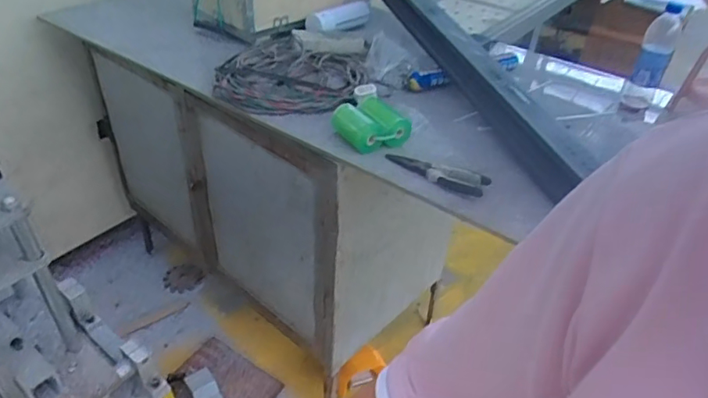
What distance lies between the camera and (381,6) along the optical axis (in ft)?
5.246

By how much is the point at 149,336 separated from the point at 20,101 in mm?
897

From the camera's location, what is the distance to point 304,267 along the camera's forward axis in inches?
51.30

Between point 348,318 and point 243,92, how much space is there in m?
0.646

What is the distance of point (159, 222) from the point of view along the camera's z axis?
68.68 inches

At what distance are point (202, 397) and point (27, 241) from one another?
1.042 metres

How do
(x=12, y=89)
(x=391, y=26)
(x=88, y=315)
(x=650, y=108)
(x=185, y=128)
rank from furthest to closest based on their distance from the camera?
(x=12, y=89)
(x=391, y=26)
(x=185, y=128)
(x=650, y=108)
(x=88, y=315)

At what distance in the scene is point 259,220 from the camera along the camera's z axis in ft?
4.428

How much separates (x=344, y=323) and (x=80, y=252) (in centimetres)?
126.0

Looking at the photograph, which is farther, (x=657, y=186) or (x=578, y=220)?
(x=578, y=220)

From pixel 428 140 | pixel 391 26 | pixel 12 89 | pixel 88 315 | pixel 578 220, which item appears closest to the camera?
pixel 578 220

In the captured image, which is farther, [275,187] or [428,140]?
[275,187]

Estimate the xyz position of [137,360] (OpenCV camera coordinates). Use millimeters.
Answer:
(-319, 239, 792)

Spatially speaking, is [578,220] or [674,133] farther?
[578,220]

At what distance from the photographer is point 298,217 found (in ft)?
3.965

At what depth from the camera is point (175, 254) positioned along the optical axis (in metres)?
2.050

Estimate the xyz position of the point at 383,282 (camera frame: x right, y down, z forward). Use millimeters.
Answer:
(78, 224, 1430)

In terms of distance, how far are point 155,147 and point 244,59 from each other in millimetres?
422

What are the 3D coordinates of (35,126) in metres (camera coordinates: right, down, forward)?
(-1.093, -0.248, 1.841)

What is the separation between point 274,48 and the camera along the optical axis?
4.227 feet

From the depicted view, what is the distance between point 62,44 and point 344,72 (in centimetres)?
97.7

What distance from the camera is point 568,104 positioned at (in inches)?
43.16

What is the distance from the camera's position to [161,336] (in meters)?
1.859
